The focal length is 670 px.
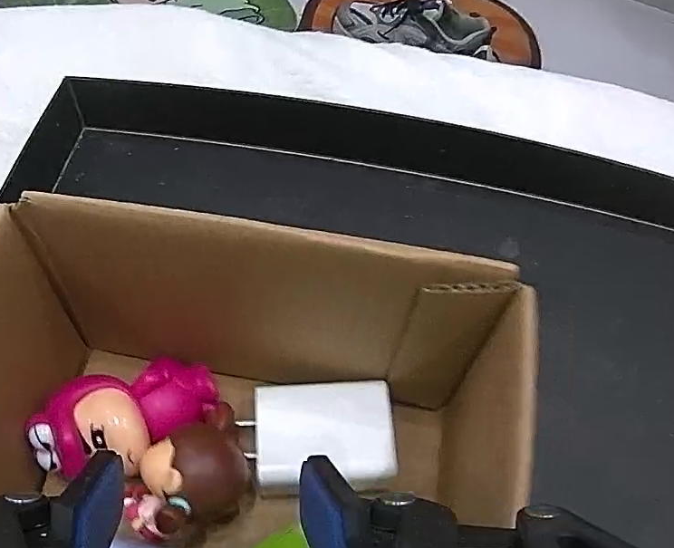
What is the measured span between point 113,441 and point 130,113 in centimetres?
17.6

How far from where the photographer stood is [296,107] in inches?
11.91

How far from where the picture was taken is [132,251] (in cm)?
19.3

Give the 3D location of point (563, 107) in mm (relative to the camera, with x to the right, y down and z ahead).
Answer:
(130, -93, 358)

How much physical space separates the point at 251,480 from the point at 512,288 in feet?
0.359

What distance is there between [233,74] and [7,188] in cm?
13.5

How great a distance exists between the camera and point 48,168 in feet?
0.961

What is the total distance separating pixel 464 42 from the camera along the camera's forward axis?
36.27 inches

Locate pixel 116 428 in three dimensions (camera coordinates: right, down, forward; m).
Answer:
(-0.069, 0.049, 0.202)

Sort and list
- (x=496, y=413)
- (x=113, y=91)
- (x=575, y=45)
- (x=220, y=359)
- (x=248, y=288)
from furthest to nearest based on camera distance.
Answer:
(x=575, y=45) > (x=113, y=91) > (x=220, y=359) > (x=248, y=288) > (x=496, y=413)

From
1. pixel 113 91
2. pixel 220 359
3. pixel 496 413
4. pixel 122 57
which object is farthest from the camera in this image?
pixel 122 57

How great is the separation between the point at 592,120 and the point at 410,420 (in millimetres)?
214

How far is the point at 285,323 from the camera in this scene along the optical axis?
21.5 centimetres

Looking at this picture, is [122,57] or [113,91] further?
[122,57]

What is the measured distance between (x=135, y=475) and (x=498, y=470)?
11.4cm

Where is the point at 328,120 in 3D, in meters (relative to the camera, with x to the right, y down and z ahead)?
(-0.003, -0.071, 0.306)

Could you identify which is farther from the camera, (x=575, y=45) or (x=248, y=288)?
(x=575, y=45)

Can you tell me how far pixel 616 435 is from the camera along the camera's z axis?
267mm

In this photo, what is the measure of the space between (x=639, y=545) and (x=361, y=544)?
207mm

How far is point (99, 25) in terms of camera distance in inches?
13.90

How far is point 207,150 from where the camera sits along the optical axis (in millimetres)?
319

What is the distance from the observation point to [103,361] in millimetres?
241

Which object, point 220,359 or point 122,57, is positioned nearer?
point 220,359
